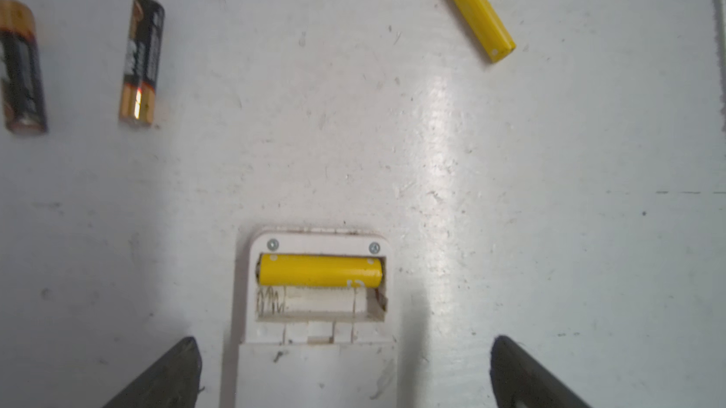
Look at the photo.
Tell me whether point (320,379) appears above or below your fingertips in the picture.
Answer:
below
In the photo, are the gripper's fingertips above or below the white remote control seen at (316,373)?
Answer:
above
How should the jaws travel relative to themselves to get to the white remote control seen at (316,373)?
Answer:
left: 0.7 centimeters, down: 0.8 centimeters, back: 0.1 centimeters
